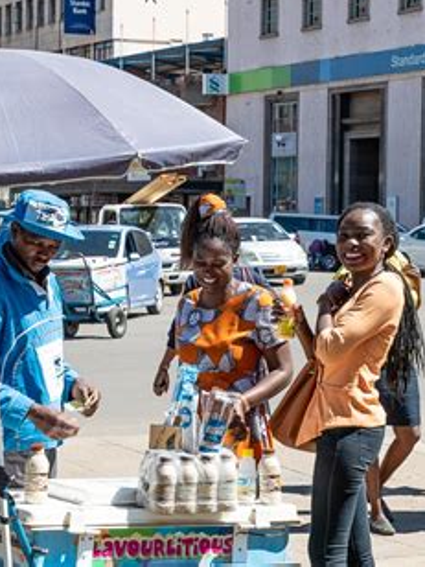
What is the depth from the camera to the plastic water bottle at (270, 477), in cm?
560.9
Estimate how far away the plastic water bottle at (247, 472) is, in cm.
566.0
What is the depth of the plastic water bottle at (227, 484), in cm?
536.7
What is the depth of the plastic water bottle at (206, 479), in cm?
531.6
